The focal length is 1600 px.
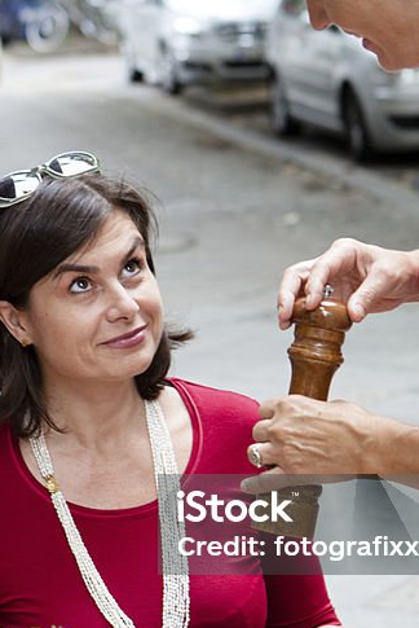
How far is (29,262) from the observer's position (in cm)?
260

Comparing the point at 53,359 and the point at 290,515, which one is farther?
the point at 53,359

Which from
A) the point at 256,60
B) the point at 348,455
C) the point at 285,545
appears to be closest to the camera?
the point at 348,455

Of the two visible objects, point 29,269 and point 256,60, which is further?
point 256,60

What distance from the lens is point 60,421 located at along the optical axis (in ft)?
8.61

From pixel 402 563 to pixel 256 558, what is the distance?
0.36 metres

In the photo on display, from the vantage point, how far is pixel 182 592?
2.48m

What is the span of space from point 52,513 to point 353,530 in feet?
1.89

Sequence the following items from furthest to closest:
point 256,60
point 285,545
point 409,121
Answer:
point 256,60 → point 409,121 → point 285,545

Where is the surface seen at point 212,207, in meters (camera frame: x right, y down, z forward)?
(0.02, -0.80, 12.12)

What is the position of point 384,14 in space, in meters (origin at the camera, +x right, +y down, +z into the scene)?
(0.21, -0.35, 1.89)

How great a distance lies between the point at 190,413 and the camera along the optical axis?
2.70 m

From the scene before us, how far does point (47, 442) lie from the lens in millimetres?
2587

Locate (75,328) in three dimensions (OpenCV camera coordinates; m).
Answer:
(-0.22, 0.02, 2.59)

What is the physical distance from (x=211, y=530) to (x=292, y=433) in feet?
1.60

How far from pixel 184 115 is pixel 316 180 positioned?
206 inches

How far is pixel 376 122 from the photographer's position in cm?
1265

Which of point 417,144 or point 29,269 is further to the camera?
point 417,144

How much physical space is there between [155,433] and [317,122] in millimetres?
11697

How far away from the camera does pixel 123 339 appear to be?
259 centimetres

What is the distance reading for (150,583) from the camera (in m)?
2.47

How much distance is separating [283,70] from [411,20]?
12.9 m

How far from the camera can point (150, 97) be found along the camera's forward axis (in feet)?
65.6
